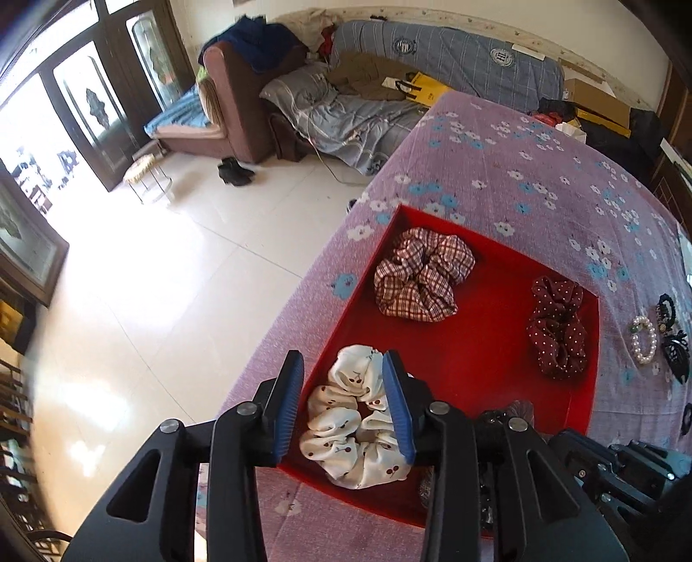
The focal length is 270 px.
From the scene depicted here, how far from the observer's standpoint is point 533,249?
0.25m

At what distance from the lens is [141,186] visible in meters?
1.82

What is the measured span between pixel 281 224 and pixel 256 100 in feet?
2.69

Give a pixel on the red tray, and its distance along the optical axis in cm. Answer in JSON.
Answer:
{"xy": [476, 359], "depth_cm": 19.5}

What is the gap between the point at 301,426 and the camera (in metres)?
0.17

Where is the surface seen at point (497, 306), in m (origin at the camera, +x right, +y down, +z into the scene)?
(0.140, 0.016, 0.215)

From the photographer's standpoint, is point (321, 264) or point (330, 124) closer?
point (321, 264)

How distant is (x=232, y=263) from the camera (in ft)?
4.12

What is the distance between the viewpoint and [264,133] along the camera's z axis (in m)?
1.45

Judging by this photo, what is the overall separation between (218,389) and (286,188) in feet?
3.78

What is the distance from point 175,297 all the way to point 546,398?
148.2cm

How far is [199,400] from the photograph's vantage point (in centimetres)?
94.2

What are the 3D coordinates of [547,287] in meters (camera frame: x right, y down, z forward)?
(0.174, -0.001, 0.180)

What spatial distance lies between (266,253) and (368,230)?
1.08 meters

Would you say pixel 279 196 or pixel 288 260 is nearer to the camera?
pixel 288 260

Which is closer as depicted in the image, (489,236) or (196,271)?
(489,236)

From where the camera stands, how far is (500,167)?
320mm

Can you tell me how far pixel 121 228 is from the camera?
1.58m

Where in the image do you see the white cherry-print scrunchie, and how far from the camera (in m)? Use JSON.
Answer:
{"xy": [346, 437], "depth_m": 0.152}
